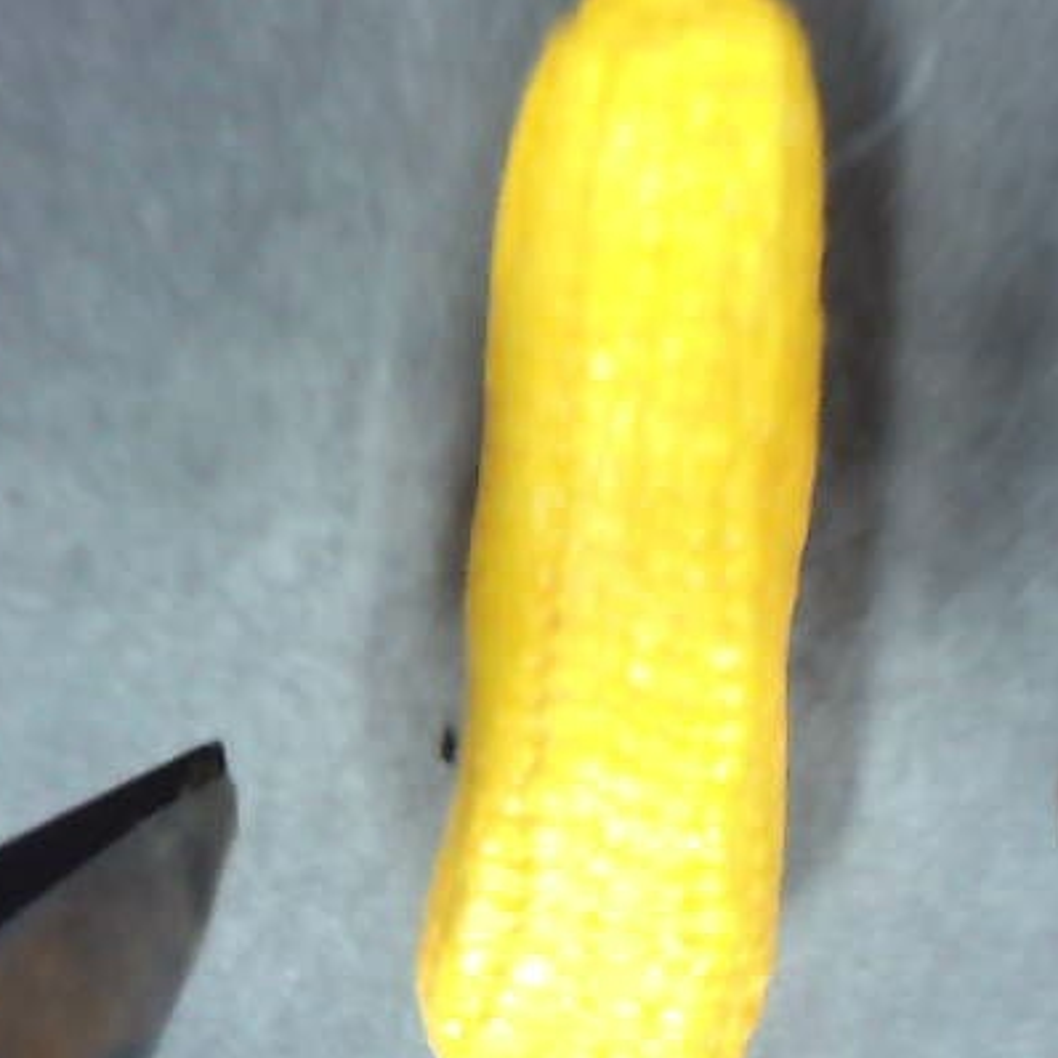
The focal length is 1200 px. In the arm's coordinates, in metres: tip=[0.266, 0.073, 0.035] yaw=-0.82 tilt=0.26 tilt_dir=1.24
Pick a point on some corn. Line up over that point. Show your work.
Corn: pixel (628, 578)
Going straight down, the gripper lands at: (660, 777)
Gap right in the picture ≈ -0.004 m
Gap up in the picture ≈ 0.023 m
Picture right, in the arm's axes = (cos(yaw), sin(yaw)) = (cos(-0.82), sin(-0.82)) = (0.682, -0.731)
Picture up, in the arm's axes = (-sin(yaw), cos(yaw)) = (0.731, 0.682)
Move = gap right × picture right + gap up × picture up = -0.004 × (0.682, -0.731) + 0.023 × (0.731, 0.682) = (0.014, 0.019) m
Target = tip + move = (0.266, 0.073) + (0.014, 0.019) = (0.280, 0.092) m
Distance to move = √(0.014² + 0.019²) = 0.024 m
Lined up before moving (within 0.02 m)? 0.024 ≥ 0.02, so no
